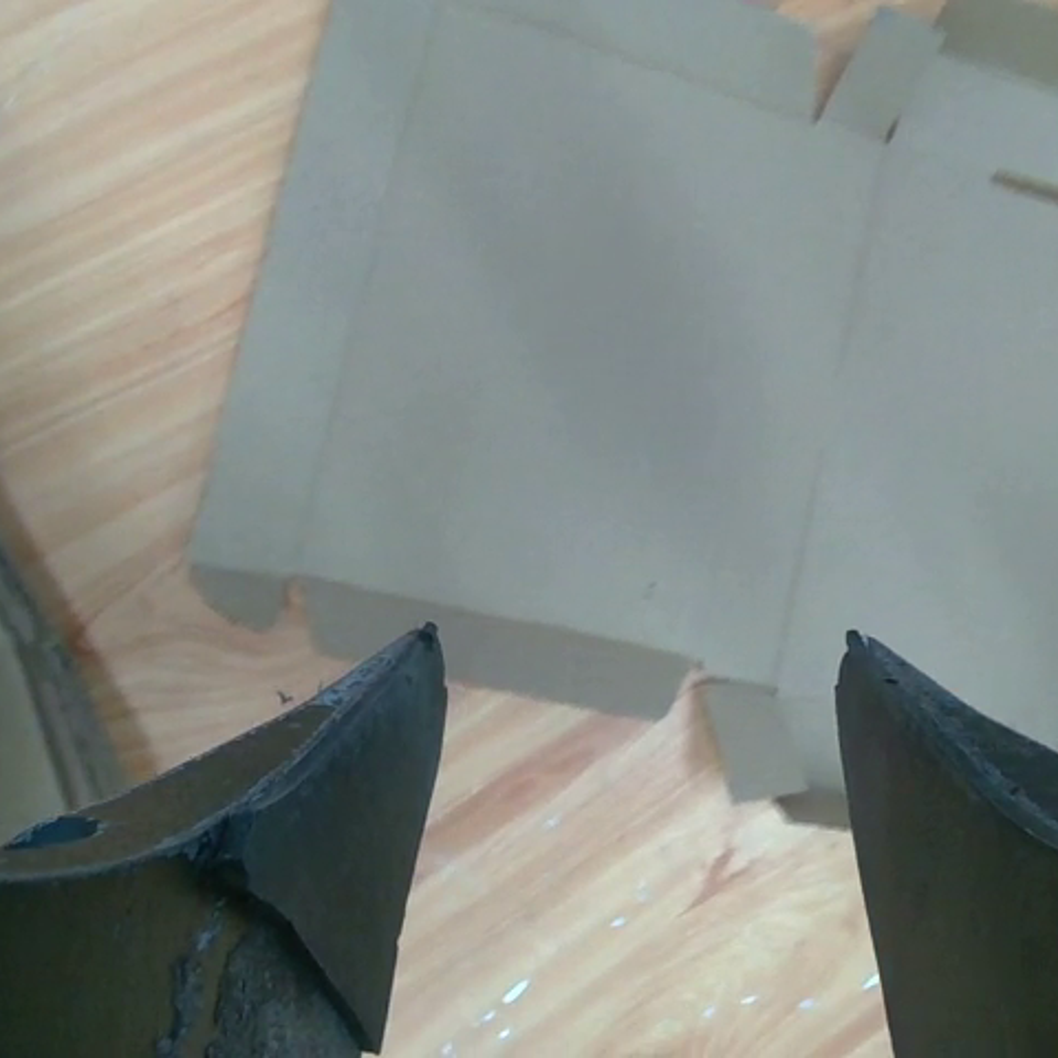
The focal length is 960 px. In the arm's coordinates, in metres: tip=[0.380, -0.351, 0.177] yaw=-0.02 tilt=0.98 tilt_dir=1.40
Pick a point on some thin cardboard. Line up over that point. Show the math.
Thin cardboard: at (765, 375)
Spot straight below the gripper: (528, 628)
Error right in the image ≈ 0.078 m
Error up in the image ≈ 0.087 m
Image right, in the arm's axes = (cos(yaw), sin(yaw)) = (cos(-0.02), sin(-0.02)) = (1.000, -0.020)
Image up, in the arm's axes = (-sin(yaw), cos(yaw)) = (0.020, 1.000)
Move = error right × image right + error up × image up = 0.078 × (1.000, -0.020) + 0.087 × (0.020, 1.000) = (0.080, 0.085) m
Goal = tip + move = (0.380, -0.351) + (0.080, 0.085) = (0.460, -0.266) m
Length of the move = √(0.080² + 0.085²) = 0.117 m
Lined up to begin with (within 0.02 m)? 0.117 ≥ 0.02, so no
